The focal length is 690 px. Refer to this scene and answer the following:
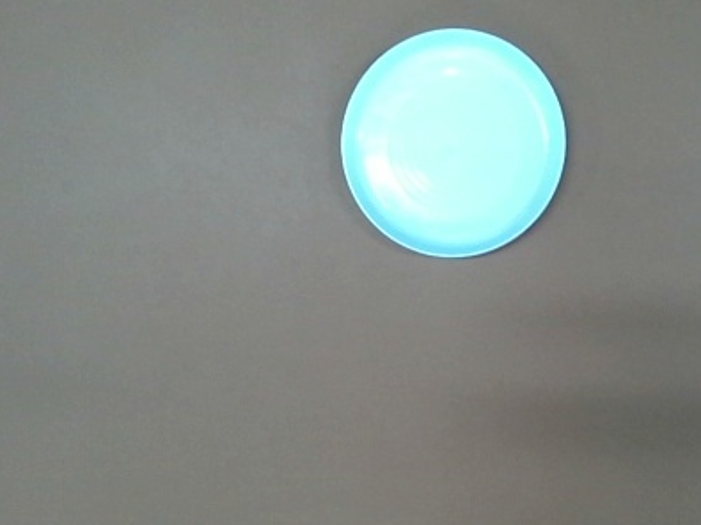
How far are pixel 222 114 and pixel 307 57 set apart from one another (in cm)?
8.9

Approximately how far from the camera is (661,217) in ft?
1.842

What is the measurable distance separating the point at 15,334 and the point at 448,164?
428 millimetres

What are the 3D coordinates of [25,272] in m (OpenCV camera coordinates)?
(-0.293, 0.011, 0.667)

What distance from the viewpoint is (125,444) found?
0.660 metres

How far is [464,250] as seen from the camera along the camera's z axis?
1.905ft

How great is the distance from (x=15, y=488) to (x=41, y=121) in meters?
0.345

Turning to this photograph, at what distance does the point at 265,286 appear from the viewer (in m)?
0.627

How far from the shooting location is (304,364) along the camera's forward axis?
24.59 inches

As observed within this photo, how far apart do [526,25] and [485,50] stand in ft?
0.138

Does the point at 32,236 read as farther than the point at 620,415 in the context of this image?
Yes

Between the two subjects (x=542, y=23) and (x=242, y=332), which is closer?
(x=542, y=23)

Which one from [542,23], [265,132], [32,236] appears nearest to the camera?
[542,23]

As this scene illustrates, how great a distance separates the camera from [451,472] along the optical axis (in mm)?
605

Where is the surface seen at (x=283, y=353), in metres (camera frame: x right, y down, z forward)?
(-0.059, 0.083, 0.628)

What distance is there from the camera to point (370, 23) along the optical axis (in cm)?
59.8

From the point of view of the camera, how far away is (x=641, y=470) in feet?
1.884

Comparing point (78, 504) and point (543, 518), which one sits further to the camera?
point (78, 504)

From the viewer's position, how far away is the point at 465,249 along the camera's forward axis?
1.909 ft

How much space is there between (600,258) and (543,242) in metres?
0.051

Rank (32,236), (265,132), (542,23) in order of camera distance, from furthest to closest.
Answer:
(32,236), (265,132), (542,23)

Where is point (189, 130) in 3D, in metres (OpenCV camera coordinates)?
(-0.138, -0.114, 0.632)

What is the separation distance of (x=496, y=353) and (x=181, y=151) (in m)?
0.328
